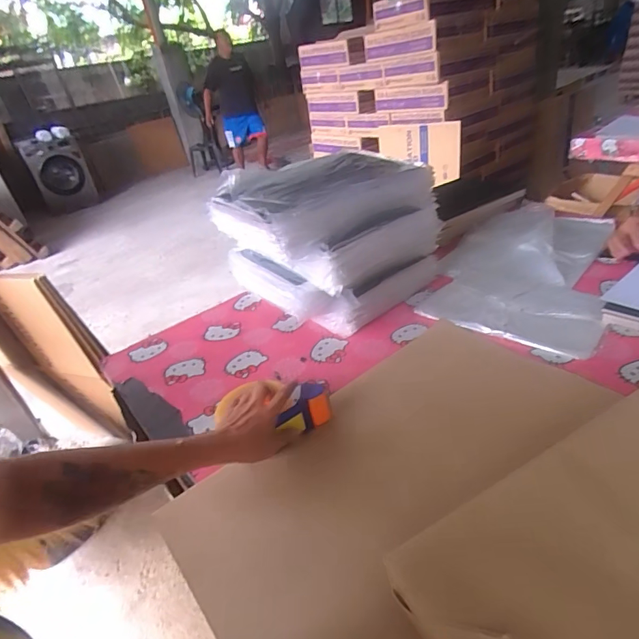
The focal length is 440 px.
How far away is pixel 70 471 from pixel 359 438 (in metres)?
0.398

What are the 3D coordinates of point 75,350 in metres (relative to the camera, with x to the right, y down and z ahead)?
(-0.840, 0.110, 1.568)

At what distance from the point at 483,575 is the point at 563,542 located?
0.088 meters

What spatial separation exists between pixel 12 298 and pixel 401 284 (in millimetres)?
1298

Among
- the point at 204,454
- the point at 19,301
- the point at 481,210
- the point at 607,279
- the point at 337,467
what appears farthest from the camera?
the point at 19,301

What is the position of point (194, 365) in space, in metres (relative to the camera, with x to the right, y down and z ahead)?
(-0.257, 0.098, 0.923)

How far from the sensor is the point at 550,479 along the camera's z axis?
47.2 centimetres

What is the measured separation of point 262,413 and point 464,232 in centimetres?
90.5

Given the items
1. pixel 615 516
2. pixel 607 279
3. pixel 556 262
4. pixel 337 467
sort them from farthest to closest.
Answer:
pixel 556 262 > pixel 607 279 > pixel 337 467 > pixel 615 516

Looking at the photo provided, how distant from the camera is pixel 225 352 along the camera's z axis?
3.134ft

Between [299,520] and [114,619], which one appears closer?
[299,520]

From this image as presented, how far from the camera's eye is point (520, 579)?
40.1 cm

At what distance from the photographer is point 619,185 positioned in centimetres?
226.8

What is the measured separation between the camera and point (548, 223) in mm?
1155

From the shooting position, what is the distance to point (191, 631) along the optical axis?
4.393 ft

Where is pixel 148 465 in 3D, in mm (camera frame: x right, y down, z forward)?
(-190, 165, 499)

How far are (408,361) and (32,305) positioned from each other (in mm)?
1287

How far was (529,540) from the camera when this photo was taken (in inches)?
16.83

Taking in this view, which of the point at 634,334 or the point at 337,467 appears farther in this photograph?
the point at 634,334

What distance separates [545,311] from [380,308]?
33.3 cm

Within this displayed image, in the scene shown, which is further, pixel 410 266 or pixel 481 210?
pixel 481 210

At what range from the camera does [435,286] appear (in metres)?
1.039

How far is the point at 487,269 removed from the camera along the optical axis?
1099 millimetres
